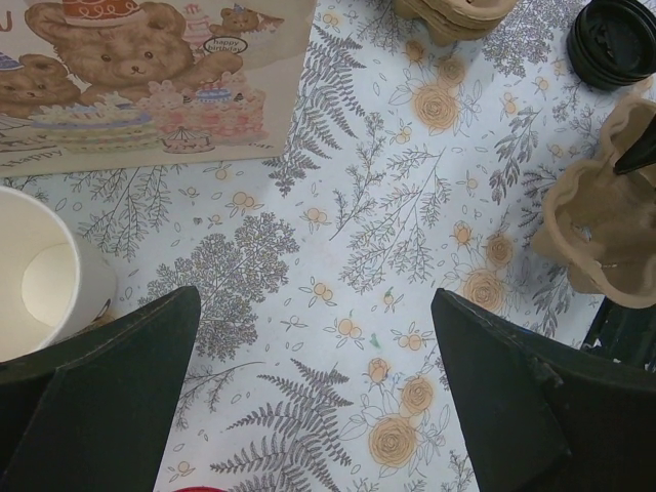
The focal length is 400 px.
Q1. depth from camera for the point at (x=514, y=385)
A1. 8.9 centimeters

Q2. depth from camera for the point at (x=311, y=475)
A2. 30.4 centimeters

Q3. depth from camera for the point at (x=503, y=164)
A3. 37.1 centimeters

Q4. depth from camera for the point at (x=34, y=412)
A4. 6.4 centimeters

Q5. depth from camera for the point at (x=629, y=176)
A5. 31.6 centimeters

